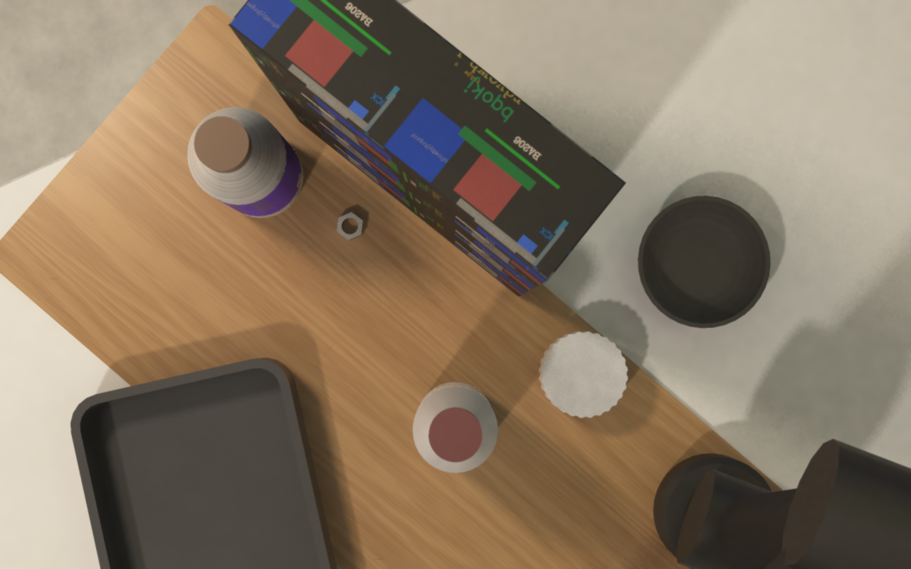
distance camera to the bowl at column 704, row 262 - 96.0 cm
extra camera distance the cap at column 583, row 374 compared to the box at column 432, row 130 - 27.5 cm
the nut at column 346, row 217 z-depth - 95.3 cm
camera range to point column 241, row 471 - 95.3 cm
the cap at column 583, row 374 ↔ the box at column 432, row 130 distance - 31.6 cm
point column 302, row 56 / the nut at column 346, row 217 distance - 30.3 cm
